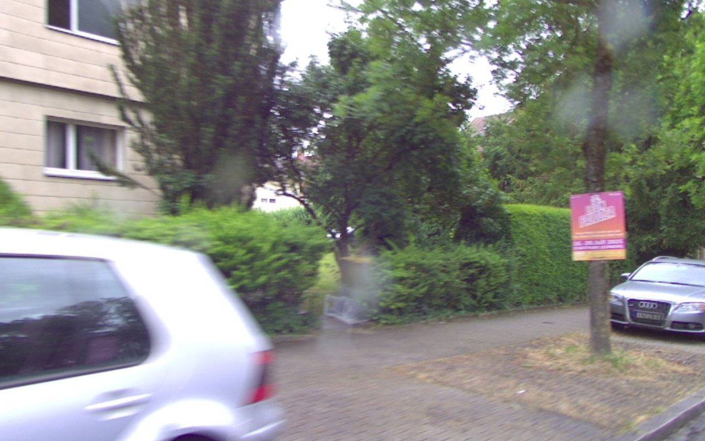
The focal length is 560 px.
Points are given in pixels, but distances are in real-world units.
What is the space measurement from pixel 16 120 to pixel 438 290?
836 cm

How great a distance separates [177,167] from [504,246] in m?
7.56

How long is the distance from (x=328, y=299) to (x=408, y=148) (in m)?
2.99

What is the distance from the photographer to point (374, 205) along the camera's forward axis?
1024 cm

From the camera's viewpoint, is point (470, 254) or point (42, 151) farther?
point (470, 254)

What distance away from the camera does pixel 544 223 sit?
1442cm

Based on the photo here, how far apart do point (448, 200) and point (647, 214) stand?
32.8 ft

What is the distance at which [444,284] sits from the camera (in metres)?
11.1

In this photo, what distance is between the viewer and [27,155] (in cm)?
985

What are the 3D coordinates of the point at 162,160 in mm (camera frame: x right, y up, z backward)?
(-2984, 917, -8645)

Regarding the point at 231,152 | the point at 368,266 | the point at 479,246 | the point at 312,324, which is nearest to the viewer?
the point at 312,324

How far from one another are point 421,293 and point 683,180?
1392 centimetres

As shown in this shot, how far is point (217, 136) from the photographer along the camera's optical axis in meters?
8.38

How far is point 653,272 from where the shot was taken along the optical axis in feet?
41.8

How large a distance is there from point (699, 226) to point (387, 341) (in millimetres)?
14793

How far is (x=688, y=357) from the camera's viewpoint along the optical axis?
28.8 ft

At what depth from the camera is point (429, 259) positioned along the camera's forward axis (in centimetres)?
1048

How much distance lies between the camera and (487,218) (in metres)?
12.8

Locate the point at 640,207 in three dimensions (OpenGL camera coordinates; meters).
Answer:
(9.19, 0.36, -19.68)

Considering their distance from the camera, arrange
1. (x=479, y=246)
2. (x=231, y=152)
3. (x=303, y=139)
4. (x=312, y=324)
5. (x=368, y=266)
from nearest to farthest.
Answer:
1. (x=312, y=324)
2. (x=231, y=152)
3. (x=368, y=266)
4. (x=303, y=139)
5. (x=479, y=246)

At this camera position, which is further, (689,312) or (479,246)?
(479,246)

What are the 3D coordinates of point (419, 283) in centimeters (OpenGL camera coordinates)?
(119, -111, -1037)

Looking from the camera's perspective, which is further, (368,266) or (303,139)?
(303,139)
